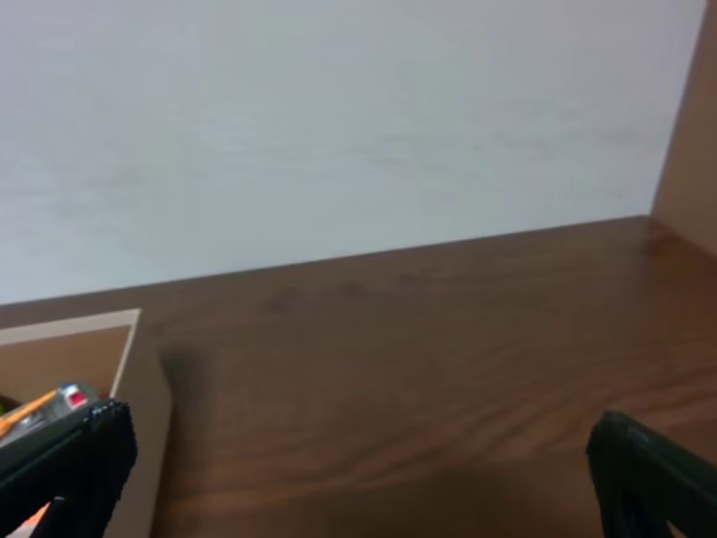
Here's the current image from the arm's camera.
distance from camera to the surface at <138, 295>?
61.6 cm.

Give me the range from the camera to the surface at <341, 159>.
60.3 cm.

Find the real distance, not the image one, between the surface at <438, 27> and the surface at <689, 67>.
34.1 cm.

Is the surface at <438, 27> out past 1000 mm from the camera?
Nope.

